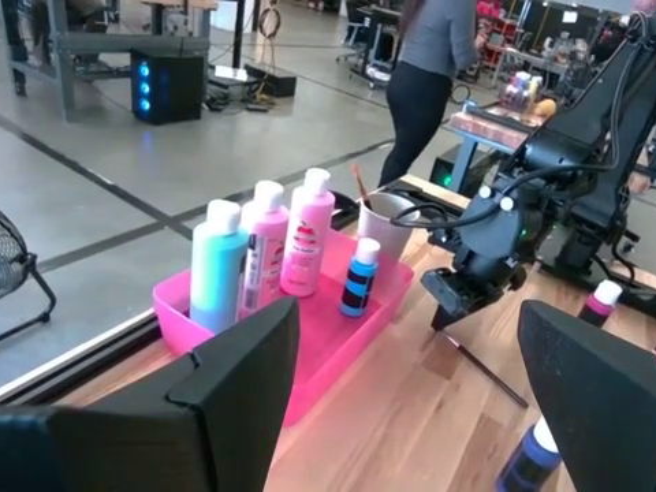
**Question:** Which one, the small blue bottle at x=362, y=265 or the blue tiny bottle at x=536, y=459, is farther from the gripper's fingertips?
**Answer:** The small blue bottle

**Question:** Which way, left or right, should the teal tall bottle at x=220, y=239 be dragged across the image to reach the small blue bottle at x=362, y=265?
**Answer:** Right

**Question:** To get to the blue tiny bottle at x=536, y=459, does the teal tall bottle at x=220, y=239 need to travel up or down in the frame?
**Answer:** Down

